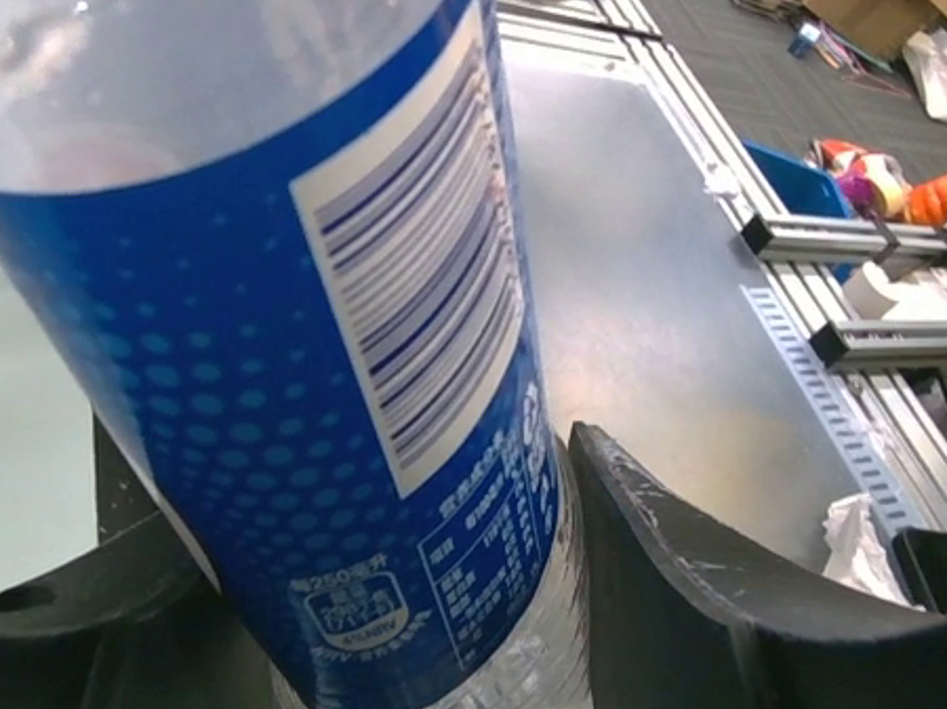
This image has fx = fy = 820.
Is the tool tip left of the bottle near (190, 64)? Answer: No.
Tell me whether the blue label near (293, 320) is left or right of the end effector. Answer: left
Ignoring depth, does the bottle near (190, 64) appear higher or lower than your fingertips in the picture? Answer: Higher.
